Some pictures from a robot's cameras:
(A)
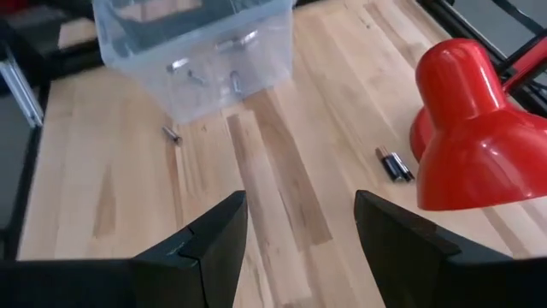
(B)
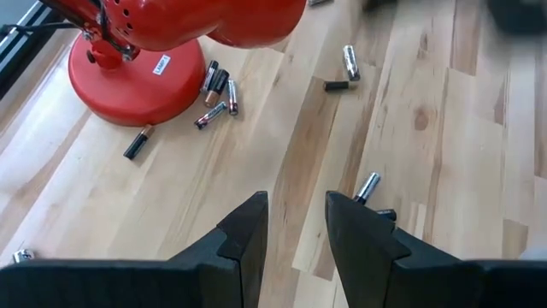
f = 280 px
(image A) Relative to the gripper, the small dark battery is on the right.
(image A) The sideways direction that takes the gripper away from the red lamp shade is left.
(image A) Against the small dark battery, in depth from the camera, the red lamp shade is closer.
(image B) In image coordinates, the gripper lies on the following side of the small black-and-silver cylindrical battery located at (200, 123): right.
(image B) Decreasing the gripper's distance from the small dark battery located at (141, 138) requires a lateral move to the left.
